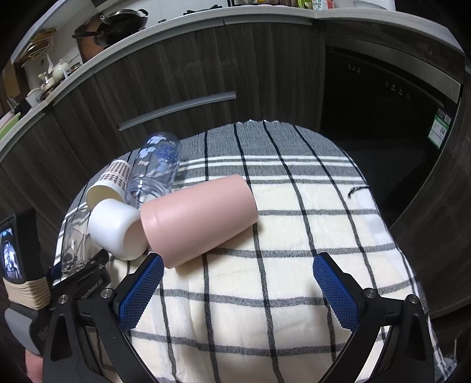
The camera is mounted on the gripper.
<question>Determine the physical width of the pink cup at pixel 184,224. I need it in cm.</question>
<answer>6.4 centimetres.</answer>
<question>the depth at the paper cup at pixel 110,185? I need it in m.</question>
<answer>0.206 metres.</answer>
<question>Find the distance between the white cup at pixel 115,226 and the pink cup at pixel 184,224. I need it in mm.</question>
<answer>87 millimetres.</answer>
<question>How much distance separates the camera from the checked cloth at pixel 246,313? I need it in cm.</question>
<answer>15.1 centimetres.</answer>
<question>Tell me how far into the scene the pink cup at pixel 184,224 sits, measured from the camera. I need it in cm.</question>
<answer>15.4 centimetres.</answer>
